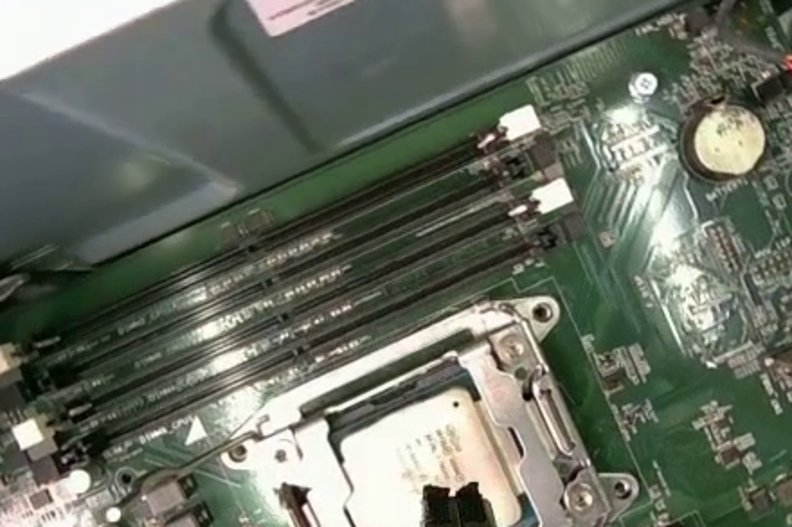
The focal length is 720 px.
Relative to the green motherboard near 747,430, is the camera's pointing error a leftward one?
yes

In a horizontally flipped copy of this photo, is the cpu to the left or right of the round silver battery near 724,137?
right

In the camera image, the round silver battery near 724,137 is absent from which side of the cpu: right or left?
left

